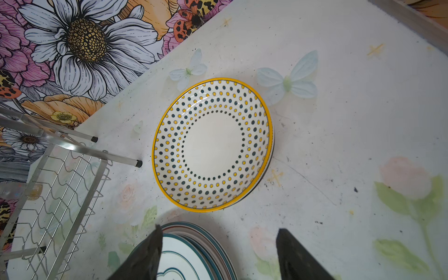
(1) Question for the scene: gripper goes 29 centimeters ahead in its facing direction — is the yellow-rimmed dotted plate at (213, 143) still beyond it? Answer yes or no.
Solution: No
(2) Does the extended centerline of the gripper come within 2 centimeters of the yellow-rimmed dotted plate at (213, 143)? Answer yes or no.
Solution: No
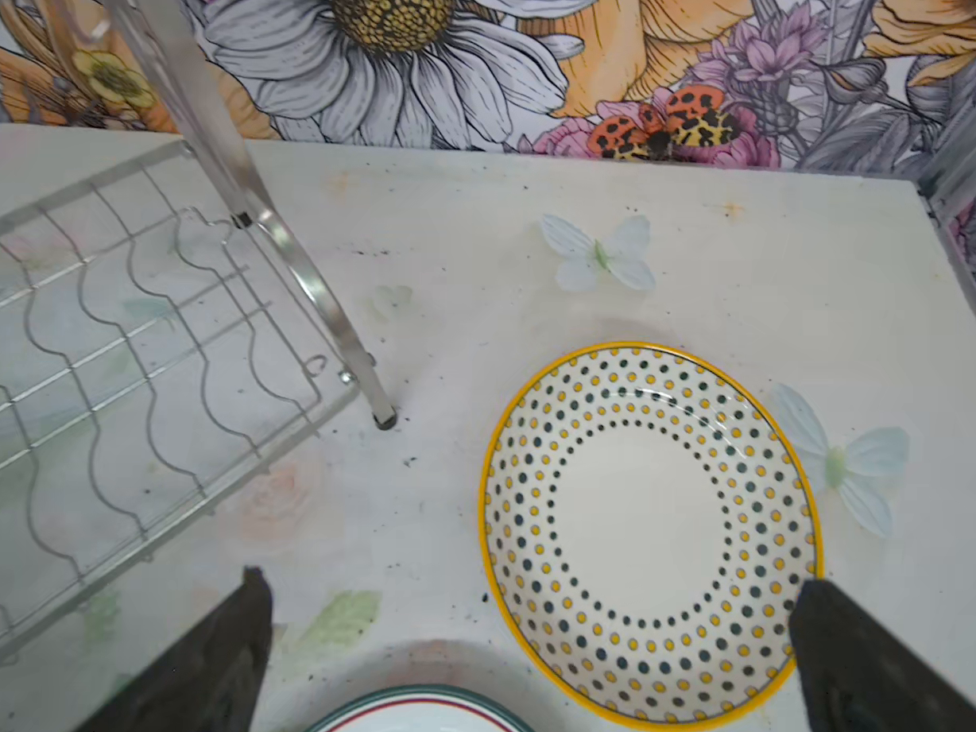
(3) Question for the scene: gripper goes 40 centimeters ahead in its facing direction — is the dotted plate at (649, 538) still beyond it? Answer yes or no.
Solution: No
